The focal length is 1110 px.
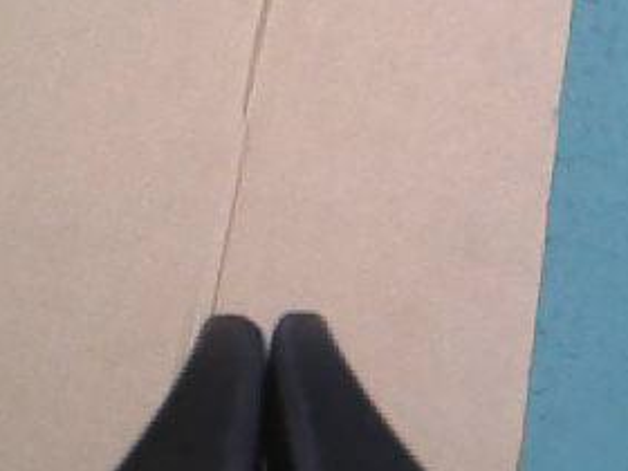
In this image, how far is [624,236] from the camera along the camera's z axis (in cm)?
35.9

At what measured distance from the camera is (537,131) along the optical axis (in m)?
0.357

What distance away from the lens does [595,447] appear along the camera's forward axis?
1.113 ft

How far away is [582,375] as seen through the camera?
0.345m

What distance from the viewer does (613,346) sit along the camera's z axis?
0.348m

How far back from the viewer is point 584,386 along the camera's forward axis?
1.128 feet
